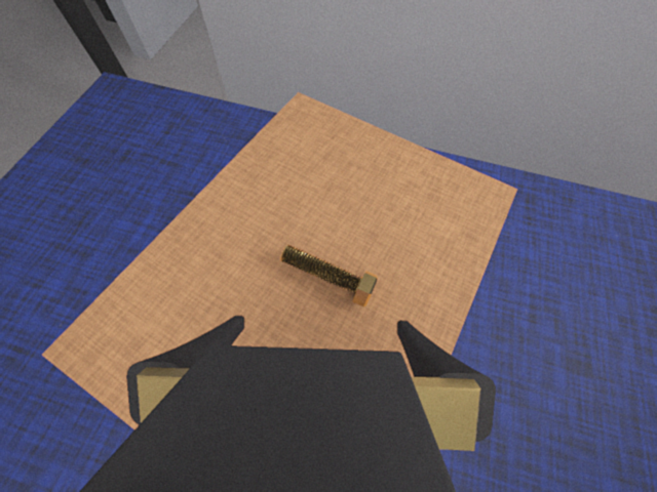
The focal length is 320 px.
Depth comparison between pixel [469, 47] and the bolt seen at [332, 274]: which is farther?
Pixel [469, 47].
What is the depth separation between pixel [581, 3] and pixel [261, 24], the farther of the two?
16.4 cm.
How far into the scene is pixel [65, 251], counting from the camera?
33.6 cm.
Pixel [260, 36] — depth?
66.3 cm.
